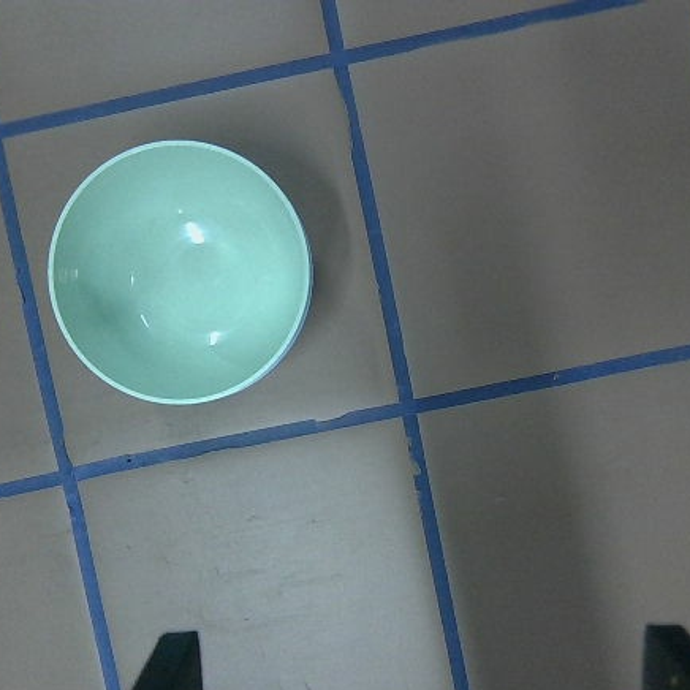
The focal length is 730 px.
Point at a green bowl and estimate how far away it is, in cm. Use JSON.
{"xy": [182, 277], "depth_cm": 48.6}
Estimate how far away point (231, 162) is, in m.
0.428
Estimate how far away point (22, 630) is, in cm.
51.7
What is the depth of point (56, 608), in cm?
51.5
